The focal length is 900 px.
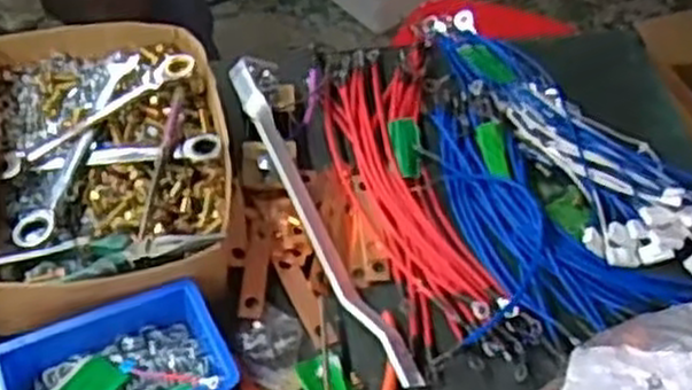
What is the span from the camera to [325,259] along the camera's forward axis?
0.706 m

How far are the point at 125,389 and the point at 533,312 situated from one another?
305 mm

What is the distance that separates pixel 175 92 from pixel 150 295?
188 millimetres

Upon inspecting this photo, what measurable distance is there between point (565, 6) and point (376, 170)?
5.365ft

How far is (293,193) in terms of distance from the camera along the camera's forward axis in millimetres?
727

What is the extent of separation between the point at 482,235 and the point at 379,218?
3.31 inches

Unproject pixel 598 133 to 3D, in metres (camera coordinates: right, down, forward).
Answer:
(0.222, -0.054, 0.814)

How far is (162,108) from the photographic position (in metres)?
0.754

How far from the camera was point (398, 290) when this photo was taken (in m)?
0.704

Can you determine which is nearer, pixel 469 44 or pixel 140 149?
pixel 140 149

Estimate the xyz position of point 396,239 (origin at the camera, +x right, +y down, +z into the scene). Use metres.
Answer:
(0.040, 0.035, 0.734)

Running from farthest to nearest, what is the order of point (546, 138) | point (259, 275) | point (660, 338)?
1. point (546, 138)
2. point (259, 275)
3. point (660, 338)

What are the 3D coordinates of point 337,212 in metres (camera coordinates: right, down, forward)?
(-0.007, 0.015, 0.757)

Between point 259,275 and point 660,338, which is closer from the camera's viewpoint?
point 660,338

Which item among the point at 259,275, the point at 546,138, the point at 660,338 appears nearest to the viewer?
the point at 660,338

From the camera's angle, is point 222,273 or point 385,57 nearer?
point 222,273

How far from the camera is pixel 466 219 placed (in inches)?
29.66

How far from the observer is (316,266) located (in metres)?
0.710

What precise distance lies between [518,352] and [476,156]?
0.185 metres

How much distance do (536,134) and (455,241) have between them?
0.141m

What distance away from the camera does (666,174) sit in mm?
781

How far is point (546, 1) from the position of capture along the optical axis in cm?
227.3

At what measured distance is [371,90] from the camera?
32.82 inches
